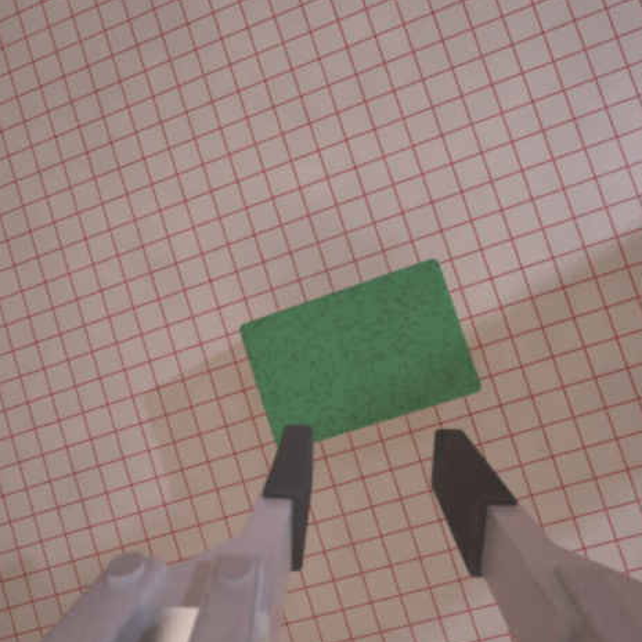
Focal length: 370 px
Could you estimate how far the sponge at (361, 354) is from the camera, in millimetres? 150
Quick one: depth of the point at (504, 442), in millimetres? 176
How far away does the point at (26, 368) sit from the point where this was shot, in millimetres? 213
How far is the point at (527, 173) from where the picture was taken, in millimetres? 183
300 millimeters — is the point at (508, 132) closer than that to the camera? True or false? True
